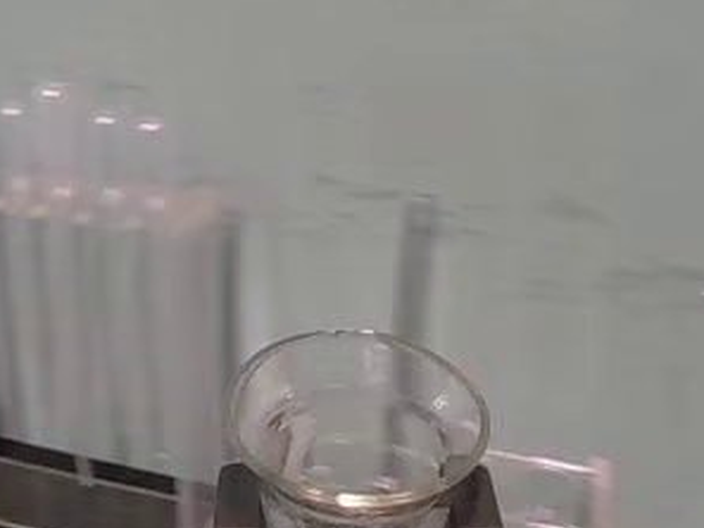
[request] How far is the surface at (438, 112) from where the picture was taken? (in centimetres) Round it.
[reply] Roughly 40 cm.
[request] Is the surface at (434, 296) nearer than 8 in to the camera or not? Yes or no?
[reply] no
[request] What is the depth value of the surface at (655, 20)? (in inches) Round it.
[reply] It's 14 in away.
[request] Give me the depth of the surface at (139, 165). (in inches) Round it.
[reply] Maybe 16 in.
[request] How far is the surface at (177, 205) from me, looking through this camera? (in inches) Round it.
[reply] Depth: 16 in.
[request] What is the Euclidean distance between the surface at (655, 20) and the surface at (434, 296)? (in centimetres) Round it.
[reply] Around 15 cm, point to point.
